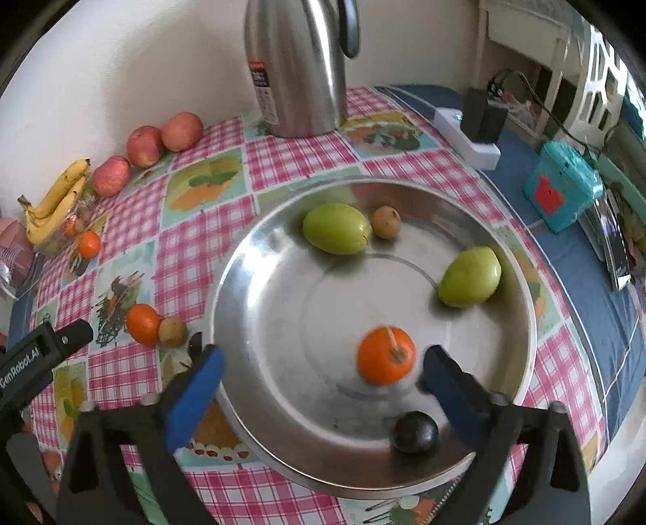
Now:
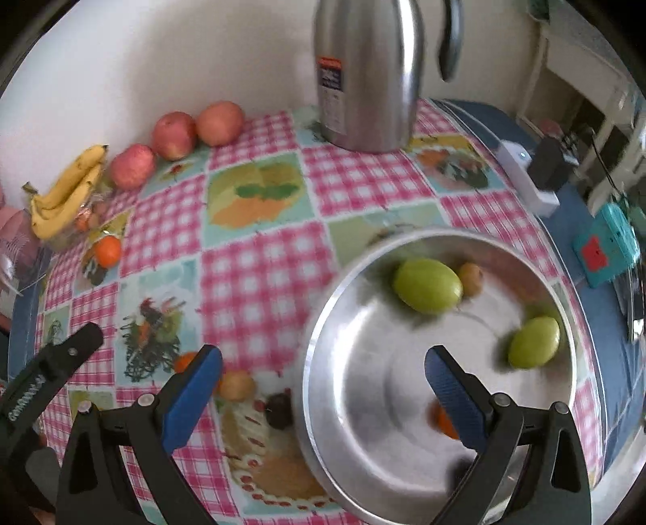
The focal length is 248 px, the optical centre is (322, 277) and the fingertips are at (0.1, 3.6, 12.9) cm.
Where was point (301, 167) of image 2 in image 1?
[242, 157]
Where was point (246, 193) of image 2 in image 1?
[196, 183]
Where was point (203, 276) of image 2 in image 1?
[159, 251]
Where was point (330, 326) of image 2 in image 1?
[241, 269]
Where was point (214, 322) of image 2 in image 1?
[163, 285]
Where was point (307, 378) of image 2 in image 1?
[213, 317]
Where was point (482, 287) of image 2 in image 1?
[400, 227]
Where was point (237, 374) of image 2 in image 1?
[172, 321]
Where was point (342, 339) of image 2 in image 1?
[255, 284]
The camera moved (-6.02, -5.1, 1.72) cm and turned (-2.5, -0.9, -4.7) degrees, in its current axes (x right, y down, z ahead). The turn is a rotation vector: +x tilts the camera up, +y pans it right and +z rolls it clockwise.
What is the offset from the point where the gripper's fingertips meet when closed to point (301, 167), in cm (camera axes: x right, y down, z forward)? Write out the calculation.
Same point in image 1: (242, 157)
Lens distortion: too large to triangulate
Estimated depth ≈ 25.4 cm
Right of the camera ≈ -2.3 cm
Down from the camera ≈ -12.1 cm
Offset = (right, down, depth) - fingertips = (-2.3, -12.1, 25.4) - (0.1, 3.6, 12.9) = (-2.4, -15.7, 12.5) cm
Would the fingertips close on that exact spot? no
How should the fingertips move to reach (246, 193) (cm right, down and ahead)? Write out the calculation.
Same point in image 1: (196, 183)
Lens distortion: too large to triangulate
Estimated depth ≈ 24.3 cm
Right of the camera ≈ -8.0 cm
Down from the camera ≈ -9.0 cm
Offset = (right, down, depth) - fingertips = (-8.0, -9.0, 24.3) - (0.1, 3.6, 12.9) = (-8.1, -12.6, 11.4) cm
Would the fingertips close on that exact spot? no
